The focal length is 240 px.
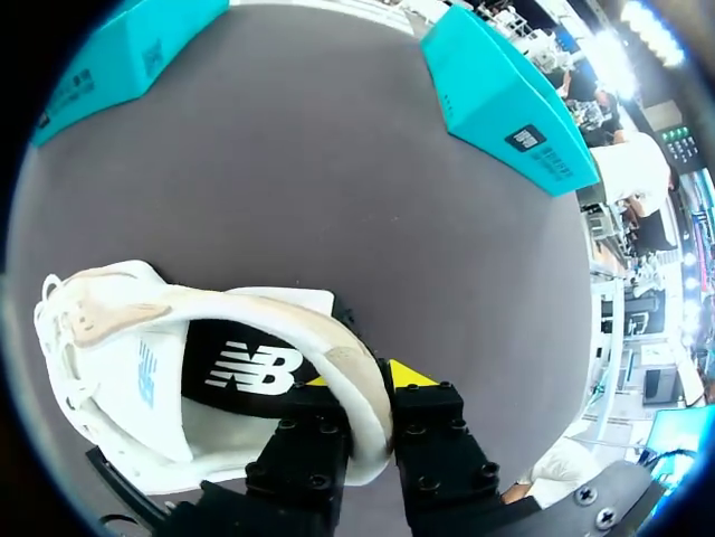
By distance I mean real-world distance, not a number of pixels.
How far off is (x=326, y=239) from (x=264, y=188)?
6.9 cm

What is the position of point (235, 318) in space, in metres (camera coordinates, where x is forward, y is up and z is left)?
(0.074, -0.016, 0.050)

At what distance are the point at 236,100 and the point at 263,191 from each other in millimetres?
122

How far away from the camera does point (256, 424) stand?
0.102m

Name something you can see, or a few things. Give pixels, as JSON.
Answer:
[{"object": "black insole", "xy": [251, 366]}, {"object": "shoe", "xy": [146, 347]}]

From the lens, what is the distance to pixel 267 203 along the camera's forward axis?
17.0 centimetres

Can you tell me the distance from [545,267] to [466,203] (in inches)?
9.04

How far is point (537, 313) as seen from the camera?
31.9 cm

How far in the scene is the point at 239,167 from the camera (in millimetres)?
161

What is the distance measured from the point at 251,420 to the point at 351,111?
28.8 cm

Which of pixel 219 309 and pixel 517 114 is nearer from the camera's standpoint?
pixel 219 309

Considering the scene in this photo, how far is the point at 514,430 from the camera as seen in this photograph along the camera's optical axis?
276mm

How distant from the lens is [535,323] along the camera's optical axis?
313mm

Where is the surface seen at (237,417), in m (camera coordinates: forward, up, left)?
(0.102, -0.083, 0.079)

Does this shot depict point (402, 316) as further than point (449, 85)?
No

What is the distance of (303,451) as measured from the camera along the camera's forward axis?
0.056 metres

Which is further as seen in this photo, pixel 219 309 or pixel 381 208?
pixel 381 208

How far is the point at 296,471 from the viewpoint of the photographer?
4.7 cm
